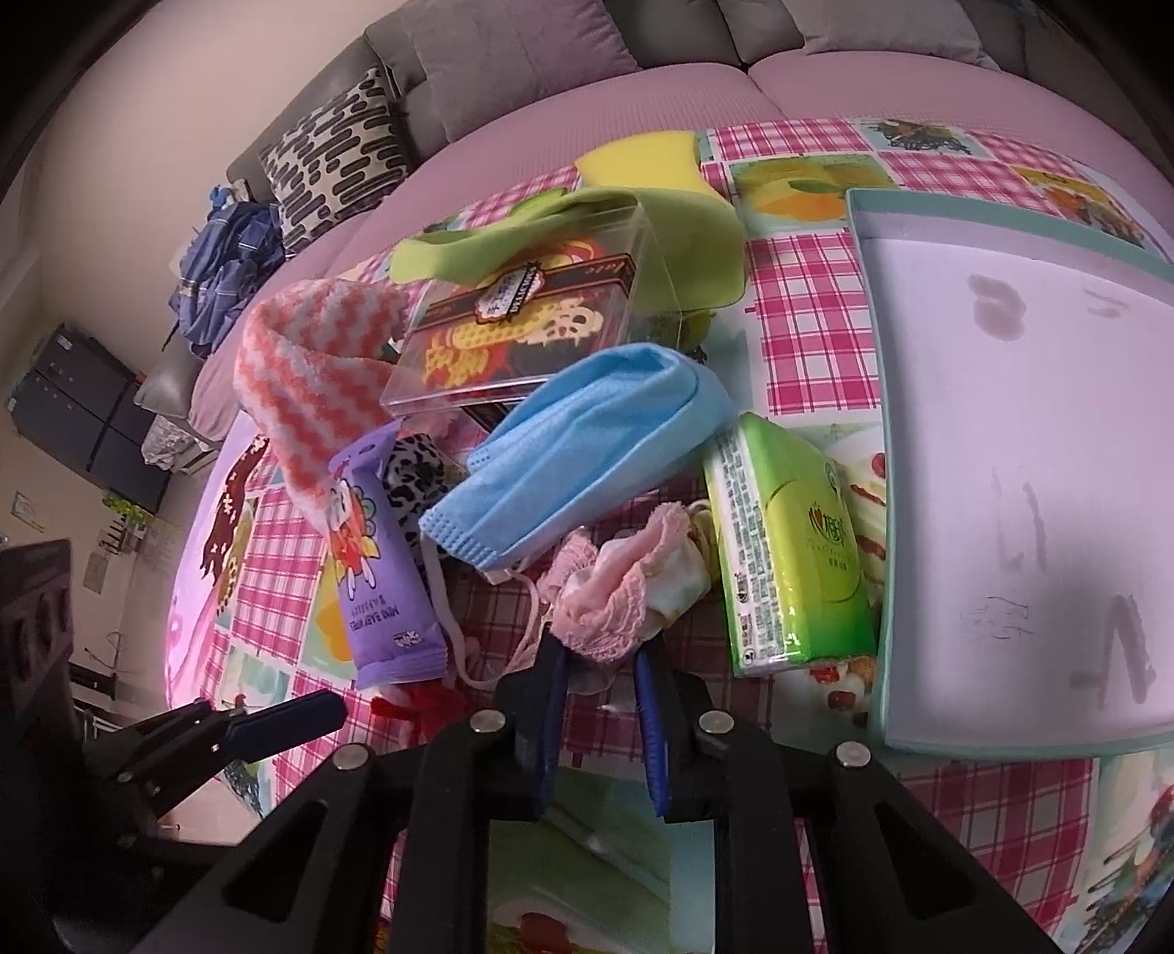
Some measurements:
Input: Before the grasp: does the blue mask fit within a 20 millimetres grip aperture? True or false?
Output: False
Input: At what distance from the camera does the blue mask appear? A rough figure will do.
Output: 107 millimetres
